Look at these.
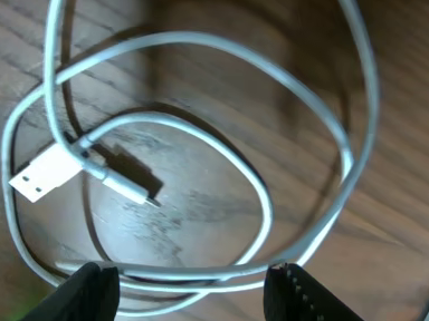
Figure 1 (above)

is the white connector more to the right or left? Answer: left
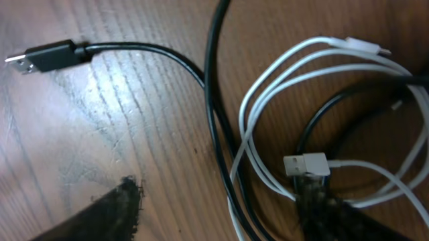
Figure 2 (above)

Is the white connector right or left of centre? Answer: right
